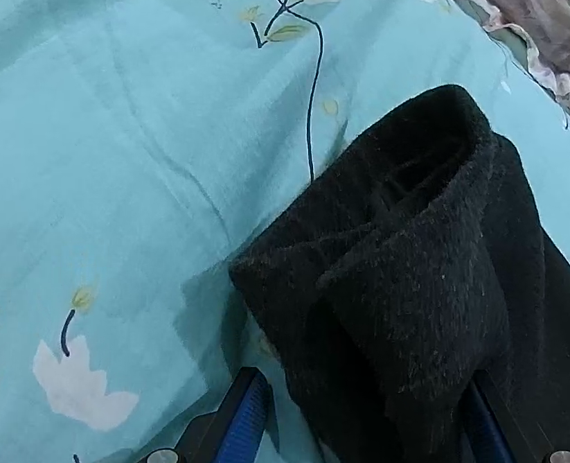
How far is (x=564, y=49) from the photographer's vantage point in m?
0.309

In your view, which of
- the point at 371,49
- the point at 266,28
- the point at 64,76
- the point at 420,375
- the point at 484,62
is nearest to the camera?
the point at 420,375

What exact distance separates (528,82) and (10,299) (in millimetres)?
359

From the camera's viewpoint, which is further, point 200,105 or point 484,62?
point 484,62

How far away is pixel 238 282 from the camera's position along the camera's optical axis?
4.37 inches

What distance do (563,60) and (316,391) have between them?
0.385 metres

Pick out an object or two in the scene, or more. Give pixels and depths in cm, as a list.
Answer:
- bed (61, 114): 11.3 cm

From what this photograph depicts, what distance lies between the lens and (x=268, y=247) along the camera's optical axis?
0.119 meters

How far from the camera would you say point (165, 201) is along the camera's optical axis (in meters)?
0.116

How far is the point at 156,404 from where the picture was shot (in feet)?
0.317

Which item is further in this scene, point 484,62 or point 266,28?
point 484,62

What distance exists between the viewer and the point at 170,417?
0.319ft

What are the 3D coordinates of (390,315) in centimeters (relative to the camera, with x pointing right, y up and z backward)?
(2.3, -1.9, -9.1)

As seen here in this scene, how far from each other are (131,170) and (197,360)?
55mm

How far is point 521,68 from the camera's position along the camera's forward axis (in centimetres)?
29.4

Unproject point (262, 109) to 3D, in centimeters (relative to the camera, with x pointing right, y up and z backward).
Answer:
(-0.8, 4.0, -13.7)

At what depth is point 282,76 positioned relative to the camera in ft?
0.466

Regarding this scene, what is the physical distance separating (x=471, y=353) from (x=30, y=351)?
0.111 m
